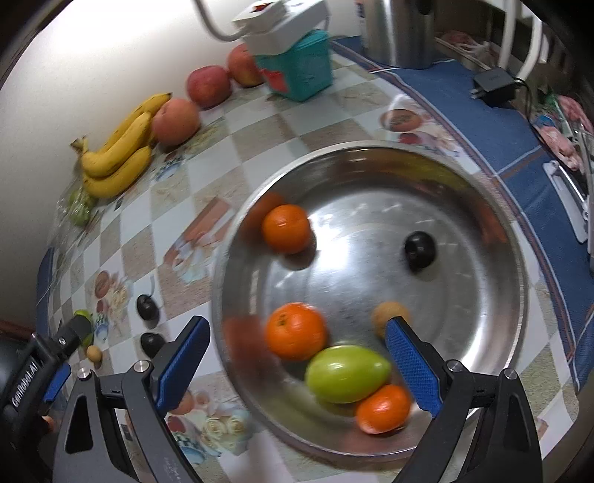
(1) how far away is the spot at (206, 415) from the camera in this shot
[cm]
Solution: 15.6
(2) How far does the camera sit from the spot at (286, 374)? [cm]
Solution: 15.2
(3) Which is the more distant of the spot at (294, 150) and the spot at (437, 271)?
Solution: spot at (294, 150)
